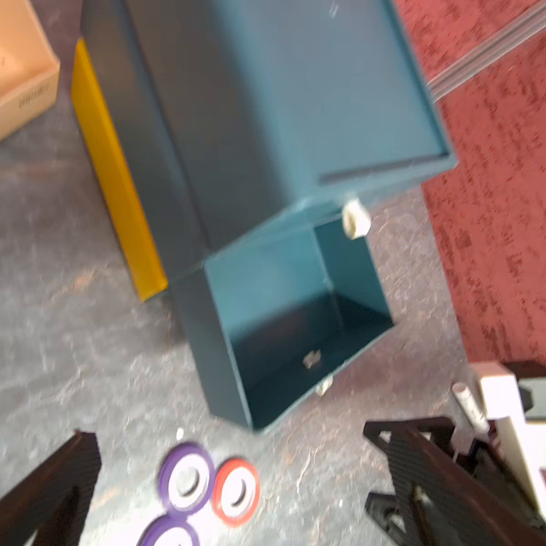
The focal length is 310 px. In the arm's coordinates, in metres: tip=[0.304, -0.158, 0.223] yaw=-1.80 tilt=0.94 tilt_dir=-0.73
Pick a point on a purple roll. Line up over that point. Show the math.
Purple roll: at (189, 459)
Going straight down, the gripper lands at: (106, 402)
Gap right in the image ≈ 0.078 m
Gap up in the image ≈ -0.050 m
Image right, in the arm's axes = (cos(yaw), sin(yaw)) = (cos(-1.80), sin(-1.80)) = (-0.227, -0.974)
Image up, in the arm's axes = (-sin(yaw), cos(yaw)) = (0.974, -0.227)
Move = gap right · image right + gap up · image up = 0.078 · (-0.227, -0.974) + (-0.050) · (0.974, -0.227) = (-0.066, -0.065) m
Goal = tip + move = (0.304, -0.158) + (-0.066, -0.065) = (0.238, -0.223) m
Distance to move = √((-0.066)² + (-0.065)²) = 0.093 m
Lined up already (within 0.02 m)? 0.093 ≥ 0.02, so no
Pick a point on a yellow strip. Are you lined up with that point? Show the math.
Yellow strip: at (91, 110)
Going straight down, the gripper lands at: (106, 402)
Gap right in the image ≈ -0.052 m
Gap up in the image ≈ 0.217 m
Image right, in the arm's axes = (cos(yaw), sin(yaw)) = (cos(-1.80), sin(-1.80)) = (-0.227, -0.974)
Image up, in the arm's axes = (-sin(yaw), cos(yaw)) = (0.974, -0.227)
Move = gap right · image right + gap up · image up = -0.052 · (-0.227, -0.974) + 0.217 · (0.974, -0.227) = (0.223, 0.001) m
Goal = tip + move = (0.304, -0.158) + (0.223, 0.001) = (0.527, -0.157) m
Distance to move = √(0.223² + 0.001²) = 0.223 m
Lined up (within 0.02 m)? 0.223 ≥ 0.02, so no
